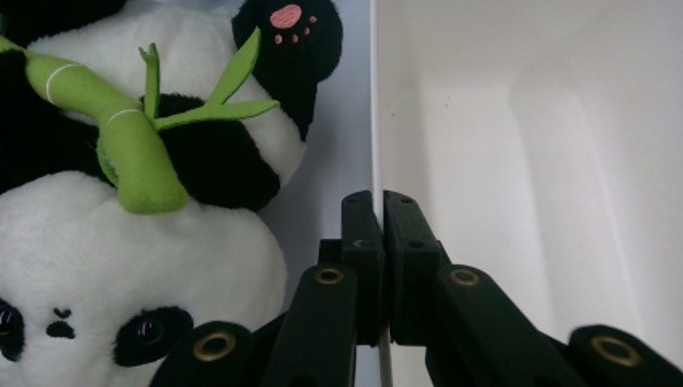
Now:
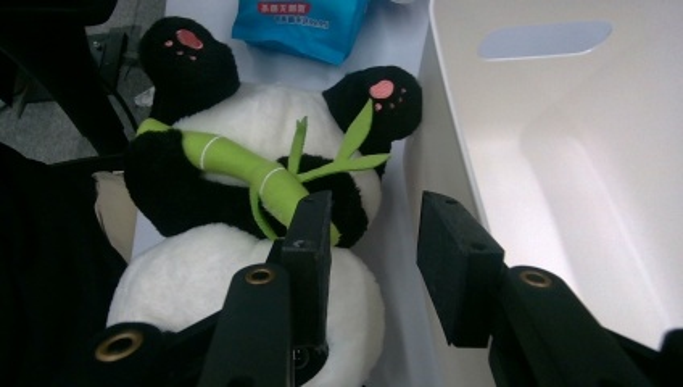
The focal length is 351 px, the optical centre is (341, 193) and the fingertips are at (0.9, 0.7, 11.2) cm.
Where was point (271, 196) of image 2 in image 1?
[106, 144]
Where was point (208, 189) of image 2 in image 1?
[69, 129]
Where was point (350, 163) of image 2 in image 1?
[222, 109]
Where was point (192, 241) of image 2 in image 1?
[28, 192]
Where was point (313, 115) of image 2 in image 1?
[207, 46]
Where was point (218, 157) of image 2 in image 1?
[66, 90]
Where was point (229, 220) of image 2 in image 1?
[89, 168]
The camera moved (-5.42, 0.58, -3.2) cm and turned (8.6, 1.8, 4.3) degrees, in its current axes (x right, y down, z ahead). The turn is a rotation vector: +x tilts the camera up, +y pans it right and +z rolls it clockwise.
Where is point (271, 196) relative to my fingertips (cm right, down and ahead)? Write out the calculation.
Same point in image 1: (106, 144)
Lens distortion: small
Without the rotation = (106, 144) rotated by (-8.6, -1.8, -4.3) degrees = (90, 215)
Shift in x = 90 - 271 = -181 px
Pixels from centre = 90 - 341 = -251 px
Depth = (focal length · move right - pixels from centre · move ahead) / shift = (351 · (-5.42) - (-251) · (-3.2)) / (-181) = (-1902.42 - 803.2) / (-181) = -2705.62 / (-181) = 14.9 cm
Right of the camera = (x - centre x) · depth / focal length = (271 - 341) · 14.9 / 351 = -3.0 cm
Down from the camera = (y - centre y) · depth / focal length = (196 - 193) · 14.9 / 351 = 0.1 cm
Offset = (right, down, depth) - fingertips = (-3.0, 0.1, 14.9) - (0.9, 0.7, 11.2) = (-3.9, -0.6, 3.7) cm
Between the fingers? no
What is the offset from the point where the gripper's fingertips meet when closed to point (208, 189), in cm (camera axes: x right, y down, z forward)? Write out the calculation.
Same point in image 1: (69, 129)
Lens distortion: small
Without the rotation = (69, 129) rotated by (-8.6, -1.8, -4.3) degrees = (52, 203)
Shift in x = 52 - 208 = -156 px
Pixels from centre = 52 - 341 = -289 px
Depth = (focal length · move right - pixels from centre · move ahead) / shift = (351 · (-5.42) - (-289) · (-3.2)) / (-156) = (-1902.42 - 924.8) / (-156) = -2827.22 / (-156) = 18.1 cm
Right of the camera = (x - centre x) · depth / focal length = (208 - 341) · 18.1 / 351 = -6.9 cm
Down from the camera = (y - centre y) · depth / focal length = (189 - 193) · 18.1 / 351 = -0.2 cm
Offset = (right, down, depth) - fingertips = (-6.9, -0.2, 18.1) - (0.9, 0.7, 11.2) = (-7.8, -0.9, 6.9) cm
Between the fingers? no
